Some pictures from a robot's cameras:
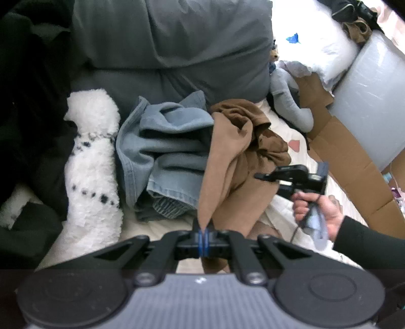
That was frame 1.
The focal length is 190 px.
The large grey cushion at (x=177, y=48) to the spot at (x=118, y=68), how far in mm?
Approx. 144 millimetres
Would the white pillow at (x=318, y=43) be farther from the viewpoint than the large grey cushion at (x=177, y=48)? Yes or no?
Yes
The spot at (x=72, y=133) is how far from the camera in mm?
Approx. 217 millimetres
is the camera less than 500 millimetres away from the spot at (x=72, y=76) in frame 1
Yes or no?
Yes
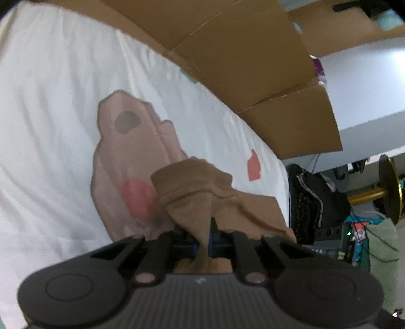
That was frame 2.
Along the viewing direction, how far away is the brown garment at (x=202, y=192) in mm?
Approx. 124 millimetres
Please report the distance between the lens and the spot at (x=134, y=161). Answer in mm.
Approx. 158 millimetres
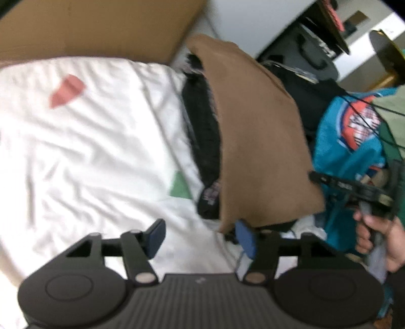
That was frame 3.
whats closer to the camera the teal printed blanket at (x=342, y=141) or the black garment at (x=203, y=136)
The black garment
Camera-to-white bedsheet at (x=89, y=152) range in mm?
Approx. 204 millimetres
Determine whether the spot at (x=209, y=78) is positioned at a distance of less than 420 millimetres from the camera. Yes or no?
Yes
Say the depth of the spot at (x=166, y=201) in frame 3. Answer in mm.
Approx. 229 millimetres
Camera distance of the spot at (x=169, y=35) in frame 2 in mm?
Approx. 246 millimetres
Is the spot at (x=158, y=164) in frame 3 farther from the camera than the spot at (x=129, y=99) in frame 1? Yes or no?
No
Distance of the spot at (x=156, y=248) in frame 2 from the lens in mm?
Approx. 80 millimetres
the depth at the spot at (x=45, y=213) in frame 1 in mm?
Approx. 136 millimetres
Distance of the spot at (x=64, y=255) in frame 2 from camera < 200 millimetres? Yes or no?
Yes
